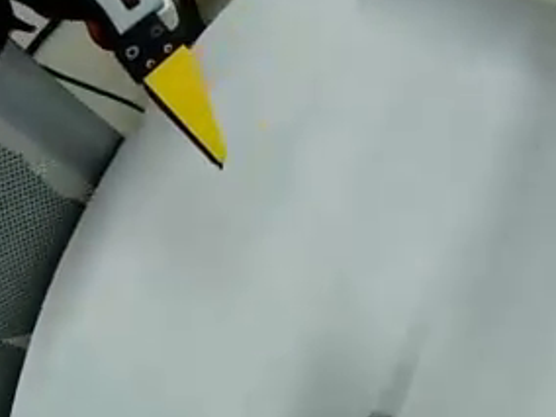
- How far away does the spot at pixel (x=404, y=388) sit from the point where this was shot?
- 19.1 cm
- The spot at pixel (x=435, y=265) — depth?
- 21.5 cm
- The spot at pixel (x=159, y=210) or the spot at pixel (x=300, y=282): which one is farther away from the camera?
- the spot at pixel (x=159, y=210)
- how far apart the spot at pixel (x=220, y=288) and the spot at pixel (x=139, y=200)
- 8.8 cm
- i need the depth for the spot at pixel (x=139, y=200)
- 27.1 cm
